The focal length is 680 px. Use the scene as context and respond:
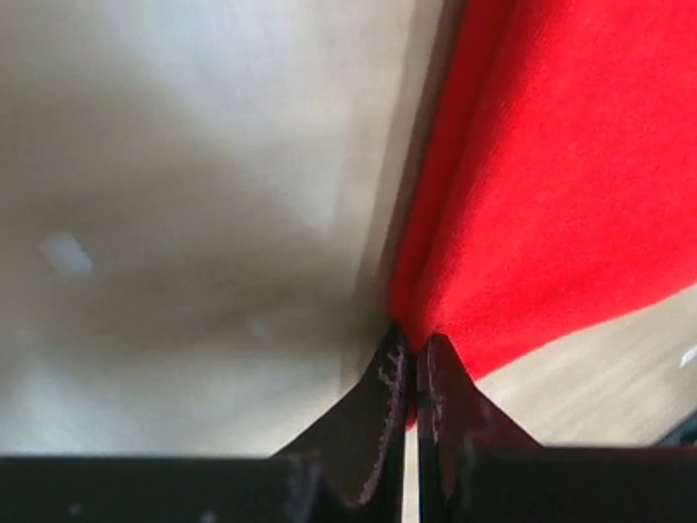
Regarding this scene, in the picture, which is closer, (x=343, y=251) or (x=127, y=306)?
(x=127, y=306)

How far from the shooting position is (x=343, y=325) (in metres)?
0.139

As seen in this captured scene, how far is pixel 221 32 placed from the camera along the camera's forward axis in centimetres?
8.7

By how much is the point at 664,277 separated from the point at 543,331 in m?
0.063

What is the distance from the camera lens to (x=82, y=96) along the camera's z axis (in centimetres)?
8.2

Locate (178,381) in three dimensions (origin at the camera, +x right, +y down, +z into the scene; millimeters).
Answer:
(-28, 20, 120)

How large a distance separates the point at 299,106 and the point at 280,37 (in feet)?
0.037

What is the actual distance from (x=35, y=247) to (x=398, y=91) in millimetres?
57

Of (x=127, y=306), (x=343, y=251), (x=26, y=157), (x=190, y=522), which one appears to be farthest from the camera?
(x=343, y=251)

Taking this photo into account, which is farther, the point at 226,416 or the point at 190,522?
the point at 226,416

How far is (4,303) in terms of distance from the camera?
0.303 ft

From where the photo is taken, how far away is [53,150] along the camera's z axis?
84 millimetres

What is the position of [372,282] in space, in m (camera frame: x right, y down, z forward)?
(0.005, 0.004, 0.136)

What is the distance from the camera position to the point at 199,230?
0.104 m

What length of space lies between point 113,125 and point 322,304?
0.184 ft

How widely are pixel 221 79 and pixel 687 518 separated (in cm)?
7.7

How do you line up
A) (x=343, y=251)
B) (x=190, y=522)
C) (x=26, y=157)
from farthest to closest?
(x=343, y=251) → (x=26, y=157) → (x=190, y=522)

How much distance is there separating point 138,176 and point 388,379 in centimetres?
4.9

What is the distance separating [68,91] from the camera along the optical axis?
8.1 centimetres

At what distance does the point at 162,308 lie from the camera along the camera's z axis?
10.8cm

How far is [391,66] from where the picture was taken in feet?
0.349

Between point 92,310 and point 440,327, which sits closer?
point 92,310

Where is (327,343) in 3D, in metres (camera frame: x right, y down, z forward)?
(-0.004, 0.016, 0.139)
